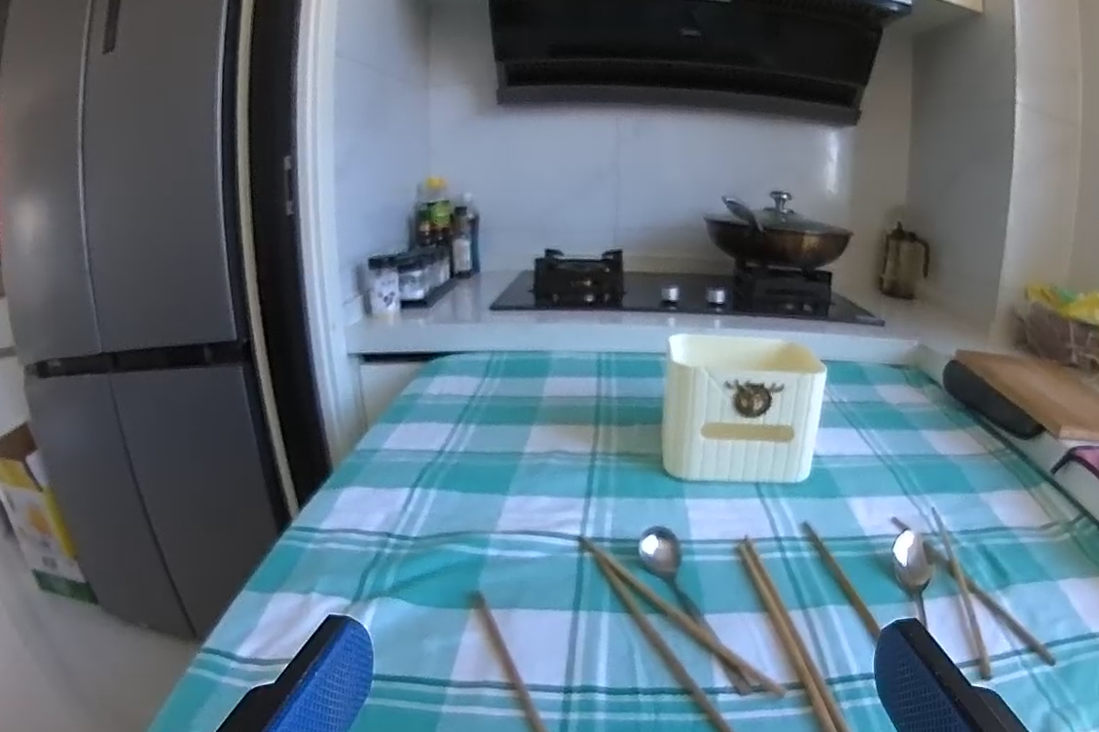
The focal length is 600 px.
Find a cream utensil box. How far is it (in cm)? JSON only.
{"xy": [741, 402], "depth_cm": 57.7}
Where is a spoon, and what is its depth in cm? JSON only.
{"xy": [908, 561], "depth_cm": 46.8}
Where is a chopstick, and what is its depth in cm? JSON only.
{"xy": [530, 710], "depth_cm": 34.6}
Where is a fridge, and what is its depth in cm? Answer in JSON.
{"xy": [129, 318], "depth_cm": 86.9}
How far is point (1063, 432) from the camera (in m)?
0.586
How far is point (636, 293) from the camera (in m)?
1.179
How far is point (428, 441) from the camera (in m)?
0.690
